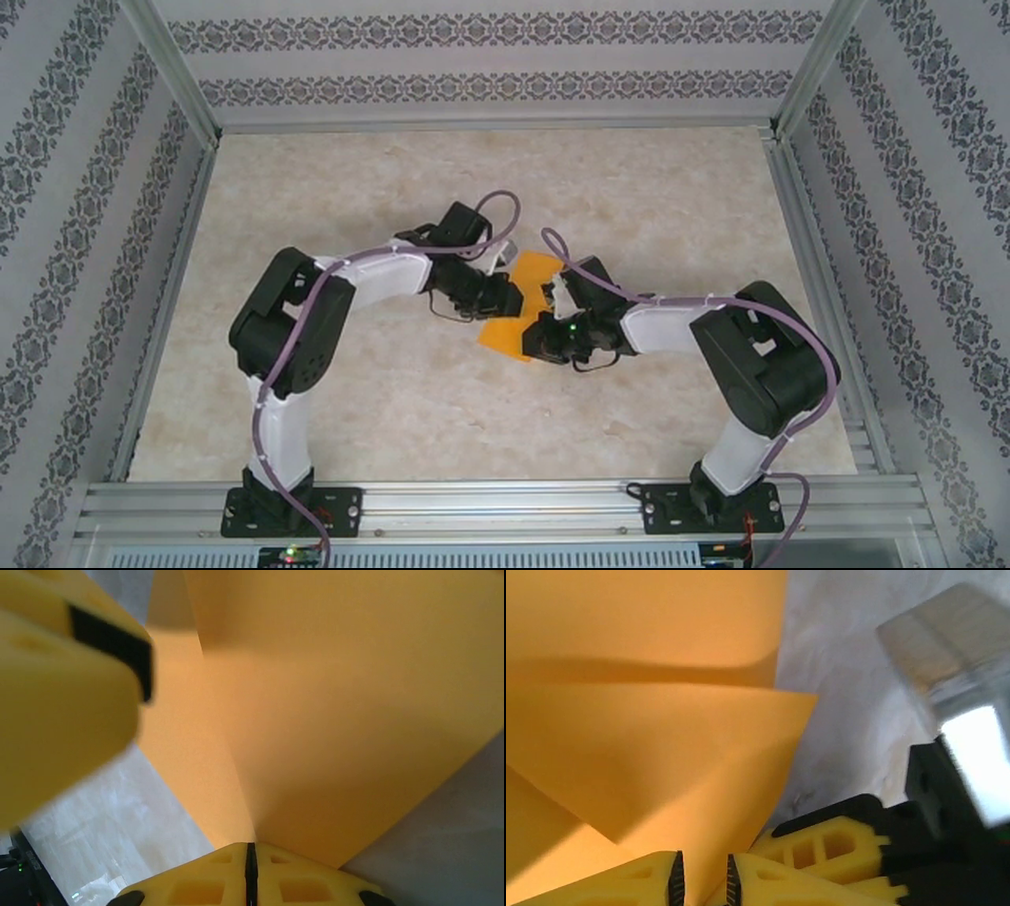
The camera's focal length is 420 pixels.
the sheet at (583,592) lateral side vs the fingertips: Left
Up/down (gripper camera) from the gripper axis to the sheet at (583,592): Up
